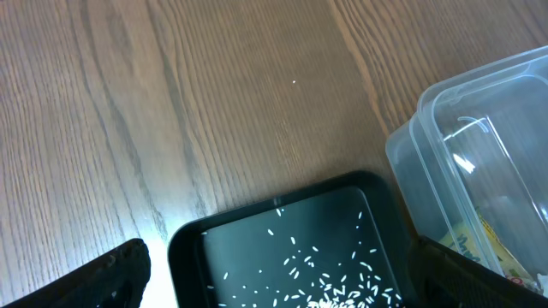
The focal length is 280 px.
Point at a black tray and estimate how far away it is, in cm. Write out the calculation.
Pixel: (225, 244)
Opposite edges: (171, 240), (410, 238)
Size in the image = √((410 - 171)² + (240 - 238)²) = 239 px
Real size ≈ 20.4 cm
Distance = focal length · real size / size in the image = 280 · 20.4 / 239 = 23.9 cm
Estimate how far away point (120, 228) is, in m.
0.26
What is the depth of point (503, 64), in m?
0.19
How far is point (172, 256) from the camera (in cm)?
23.8
